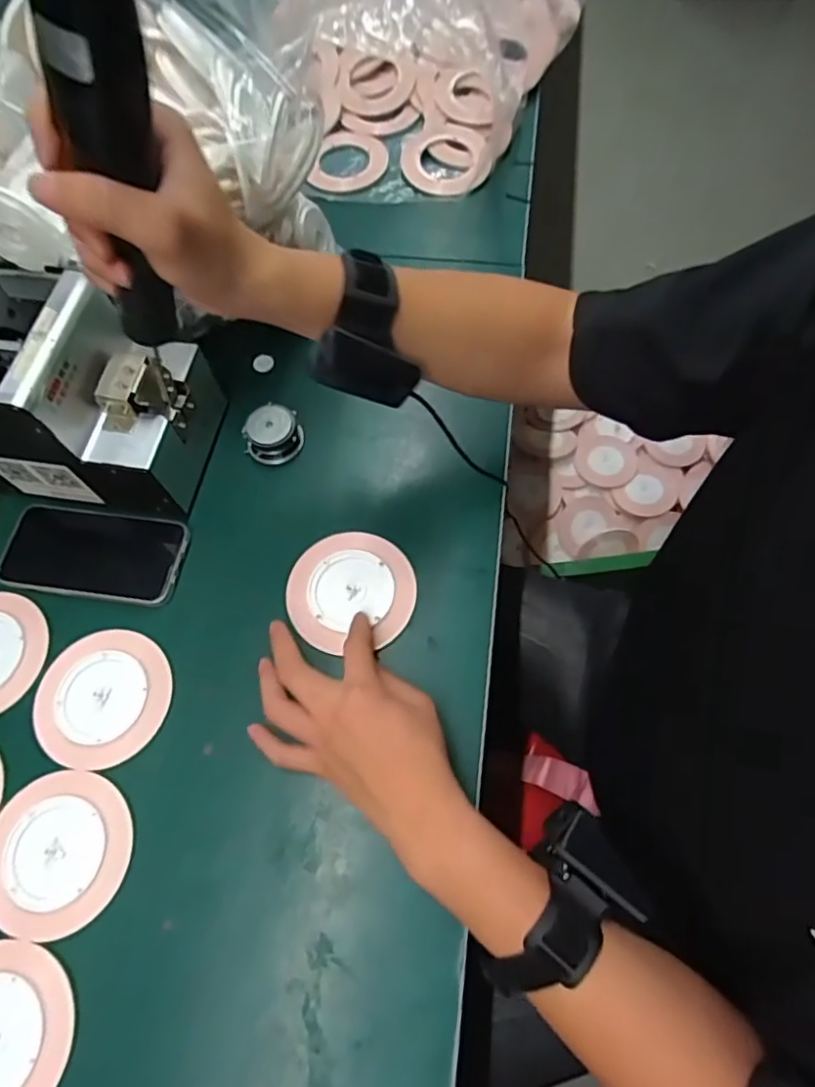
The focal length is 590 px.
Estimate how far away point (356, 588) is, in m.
0.468
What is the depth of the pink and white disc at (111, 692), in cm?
44.4
